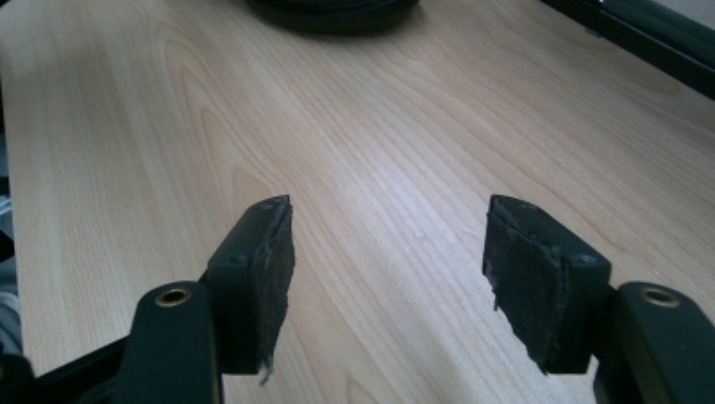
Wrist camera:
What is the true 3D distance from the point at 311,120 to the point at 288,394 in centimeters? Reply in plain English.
A straight line from the point at 311,120 to the point at 288,394 would be 15 cm long.
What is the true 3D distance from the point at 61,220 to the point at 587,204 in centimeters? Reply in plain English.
A straight line from the point at 61,220 to the point at 587,204 would be 28 cm long.
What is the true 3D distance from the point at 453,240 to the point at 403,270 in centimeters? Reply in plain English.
A straight line from the point at 453,240 to the point at 403,270 would be 3 cm long.
